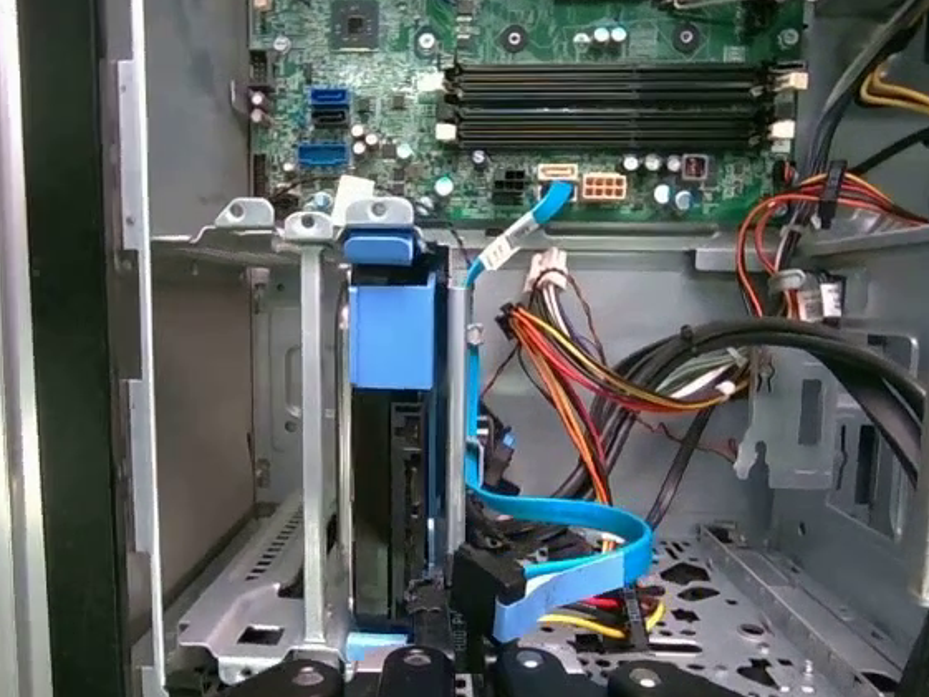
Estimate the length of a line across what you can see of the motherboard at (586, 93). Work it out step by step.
True span ≈ 24.3 cm
Edges: (245, 93), (795, 93)
Apparent span = 795 − 245 = 550 px
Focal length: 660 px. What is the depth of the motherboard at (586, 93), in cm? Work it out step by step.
Depth = focal length × true span / apparent span = 660 × 24.3 / 550 = 29.2 cm
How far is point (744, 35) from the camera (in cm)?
29.0
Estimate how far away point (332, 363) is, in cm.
18.1
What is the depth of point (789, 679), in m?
0.204
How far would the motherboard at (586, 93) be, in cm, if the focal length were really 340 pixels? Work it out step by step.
Depth = focal length × true span / apparent span = 340 × 24.3 / 550 = 15.0 cm
